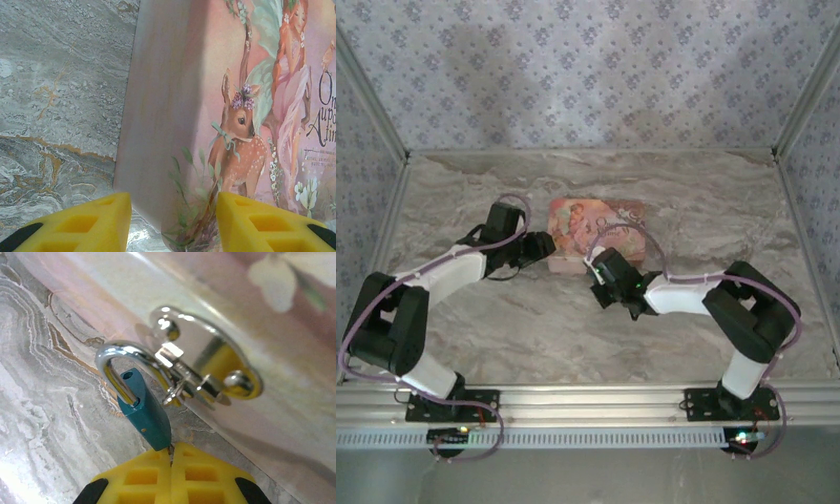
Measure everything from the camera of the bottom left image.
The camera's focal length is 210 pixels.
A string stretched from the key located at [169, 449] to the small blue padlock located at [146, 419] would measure 0.8 in.
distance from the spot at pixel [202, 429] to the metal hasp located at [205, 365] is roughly 2.5 in
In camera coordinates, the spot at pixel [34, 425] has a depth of 4.0 in.
